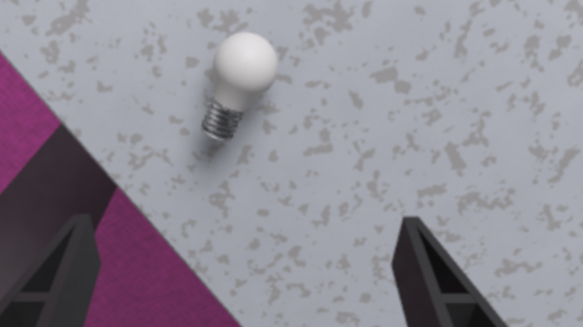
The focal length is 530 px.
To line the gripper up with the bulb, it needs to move 0.4 centimeters left.
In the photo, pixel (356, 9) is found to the right of the gripper.
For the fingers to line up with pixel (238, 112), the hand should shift 0.4 centimeters left.
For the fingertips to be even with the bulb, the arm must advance 8.7 centimeters.
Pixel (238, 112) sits 20.0 centimeters from the camera.
